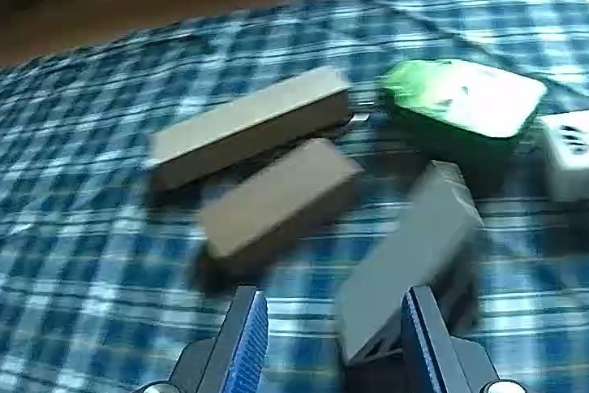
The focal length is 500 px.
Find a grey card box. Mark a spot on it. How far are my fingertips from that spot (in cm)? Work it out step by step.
Where the fingertips would meet: pixel (341, 305), depth ≈ 12.9 cm
Grey card box: pixel (310, 102), depth ≈ 21.0 cm
Ahead = object depth − fingertip depth = 21.0 − 12.9 = 8.1 cm
Right of the fingertips ≈ -1.3 cm
Down from the fingertips ≈ -6.4 cm
Total distance = √(ahead² + right² + down²) = √(8.1² + (-1.3)² + (-6.4)²) = 10.4 cm
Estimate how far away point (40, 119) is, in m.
0.29
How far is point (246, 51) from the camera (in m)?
0.28
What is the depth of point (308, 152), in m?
0.19
